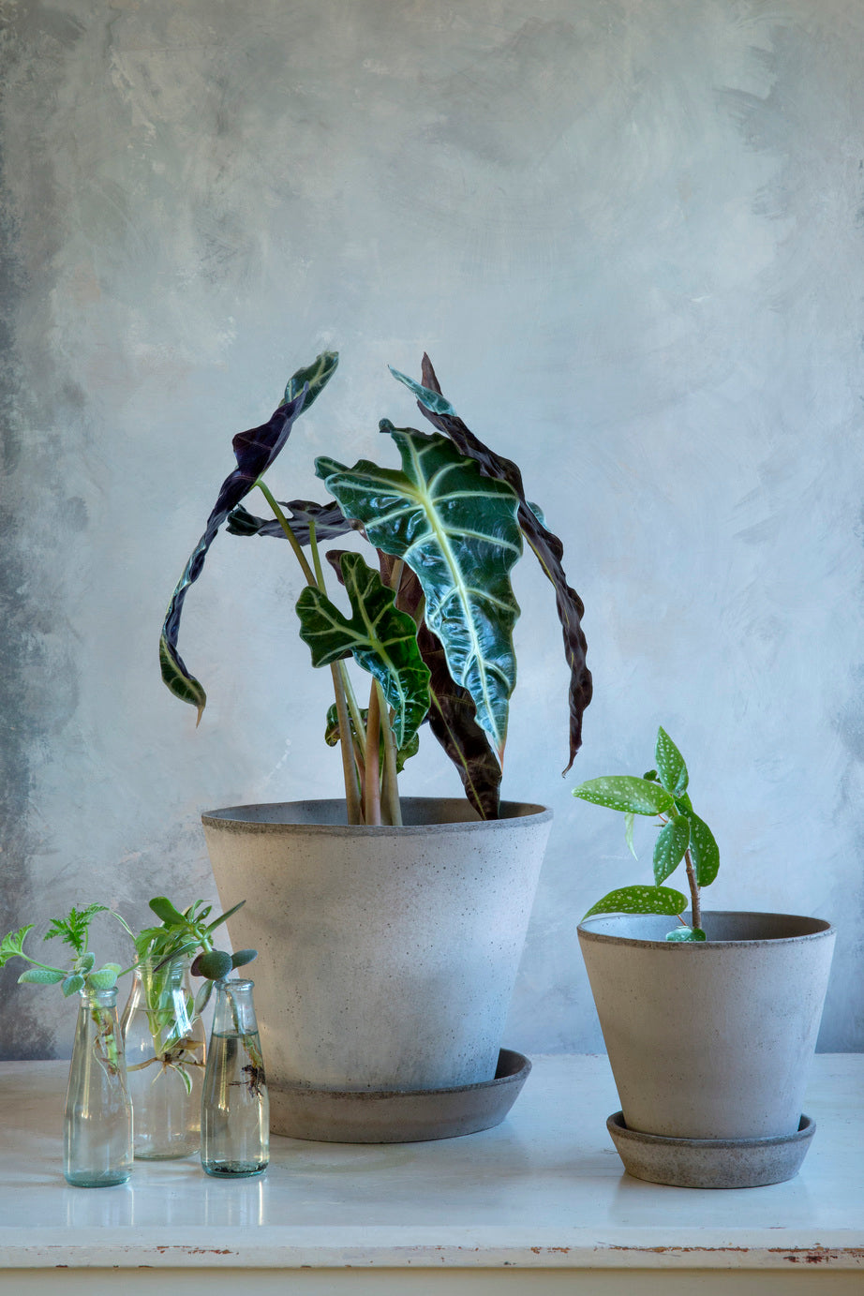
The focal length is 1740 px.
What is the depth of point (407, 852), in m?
1.02
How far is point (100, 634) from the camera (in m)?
1.31
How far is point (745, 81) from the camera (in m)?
1.33
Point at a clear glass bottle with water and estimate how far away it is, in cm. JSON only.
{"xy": [165, 1059], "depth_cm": 105.9}
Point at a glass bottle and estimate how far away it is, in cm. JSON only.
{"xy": [234, 1089], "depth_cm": 99.8}
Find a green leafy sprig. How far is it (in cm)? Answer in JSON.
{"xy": [668, 839], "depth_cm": 102.3}
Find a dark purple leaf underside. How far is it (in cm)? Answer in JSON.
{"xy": [542, 550], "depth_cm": 106.0}
